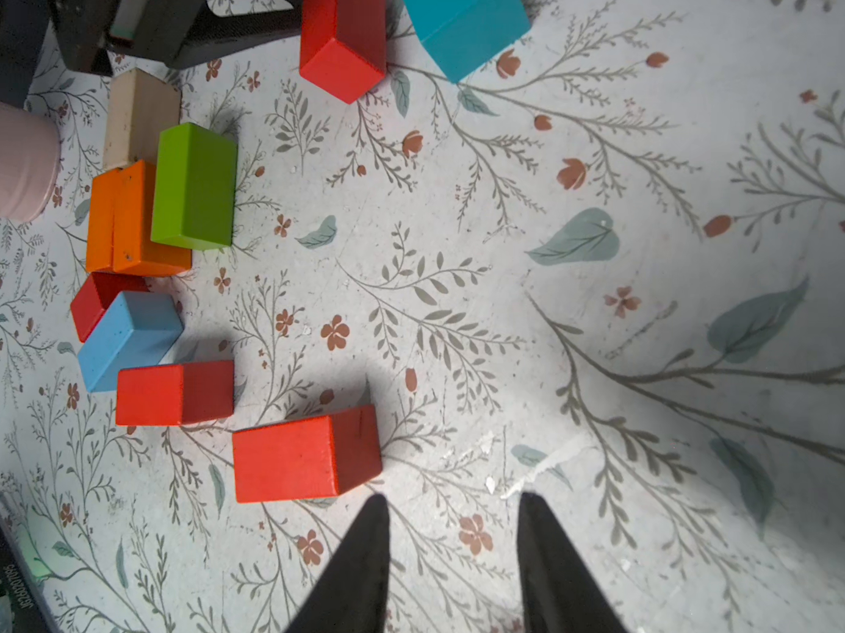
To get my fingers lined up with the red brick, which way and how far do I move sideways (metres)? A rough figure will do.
For the red brick: 0.06m to the left.
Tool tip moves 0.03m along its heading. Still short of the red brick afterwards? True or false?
true
